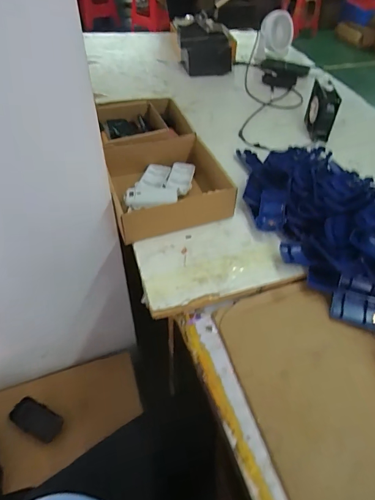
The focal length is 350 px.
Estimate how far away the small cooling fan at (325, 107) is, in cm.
89.5
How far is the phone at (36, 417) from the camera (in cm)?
75.8
